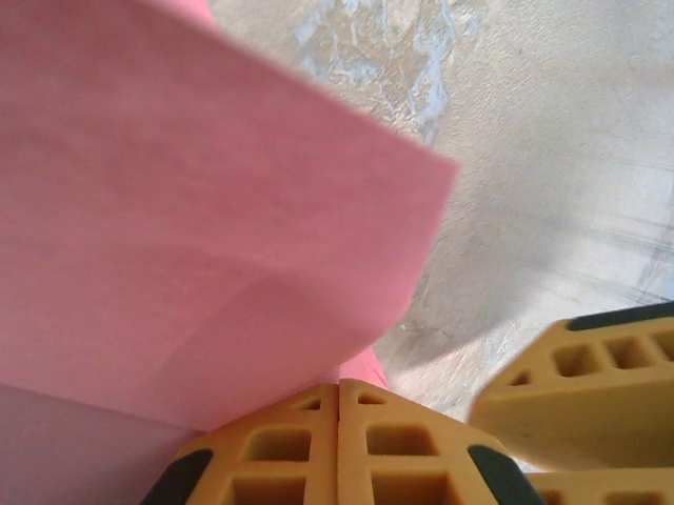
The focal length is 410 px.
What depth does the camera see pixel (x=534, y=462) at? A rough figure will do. 11 centimeters.
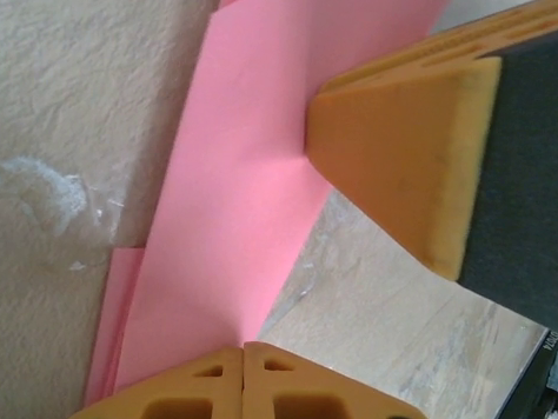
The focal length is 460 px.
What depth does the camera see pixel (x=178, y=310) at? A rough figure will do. 8 centimeters.
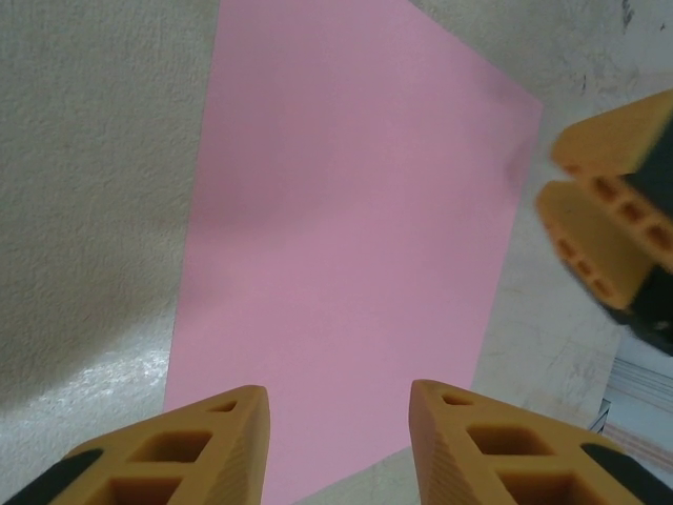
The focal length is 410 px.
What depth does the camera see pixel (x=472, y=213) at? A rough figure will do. 21 centimeters.
